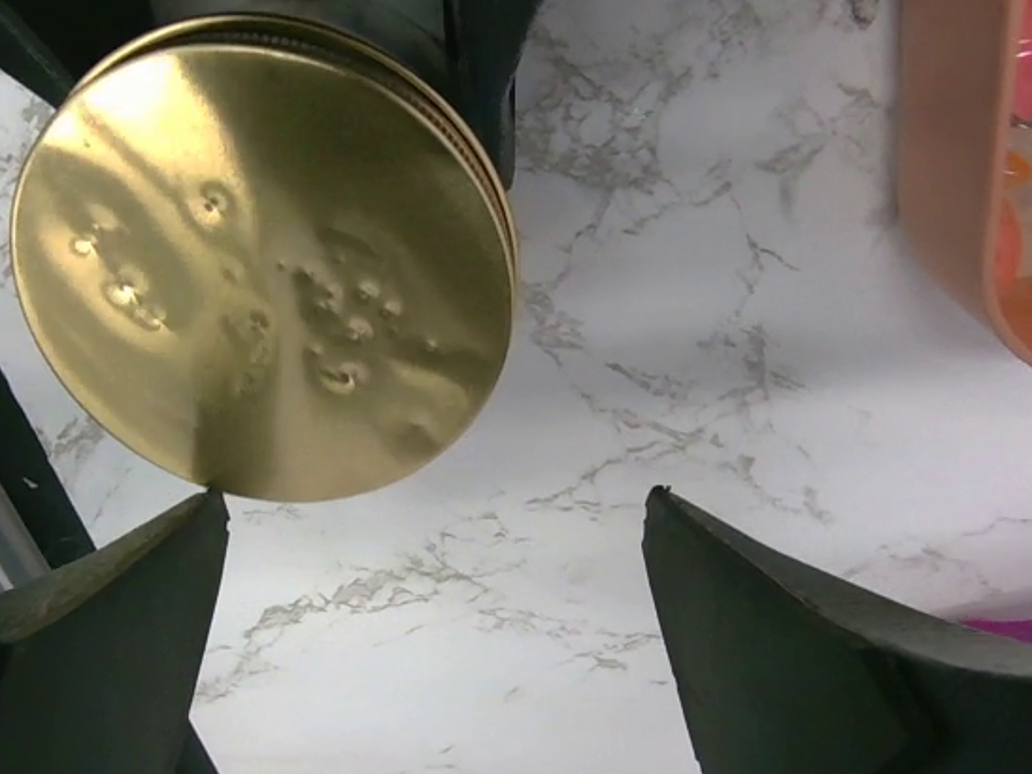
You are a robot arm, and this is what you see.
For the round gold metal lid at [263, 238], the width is 8 cm.
